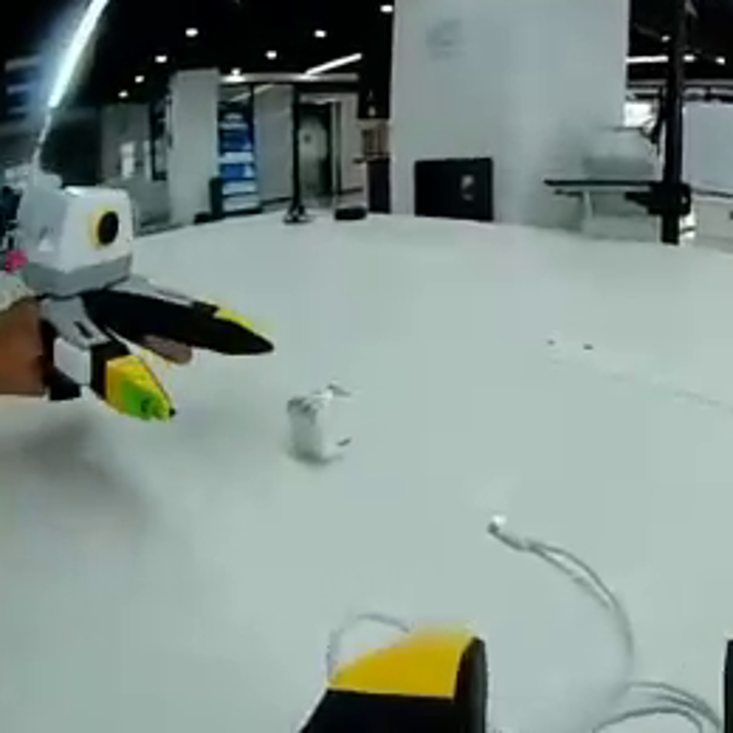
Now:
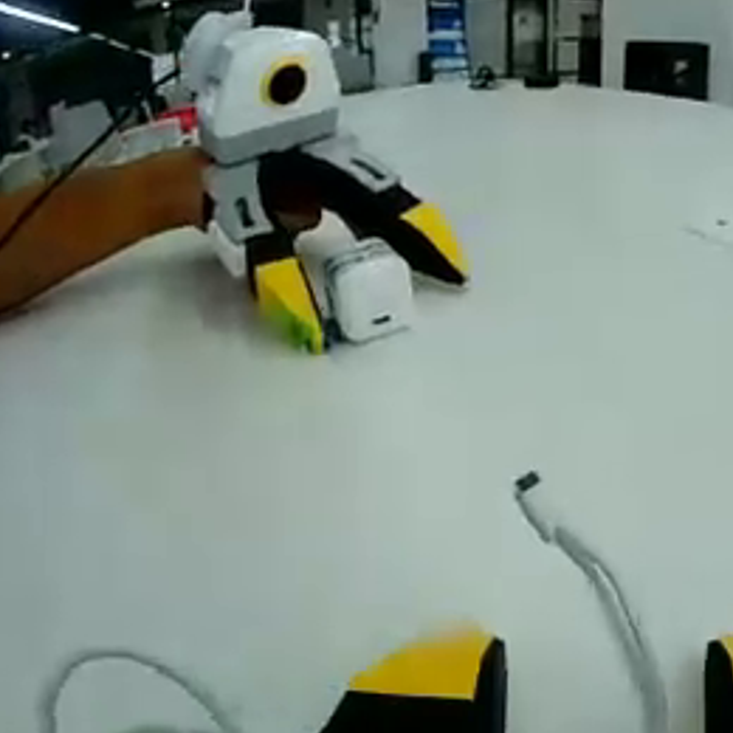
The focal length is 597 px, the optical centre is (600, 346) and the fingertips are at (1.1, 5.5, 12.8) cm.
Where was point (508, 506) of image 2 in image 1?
[483, 541]
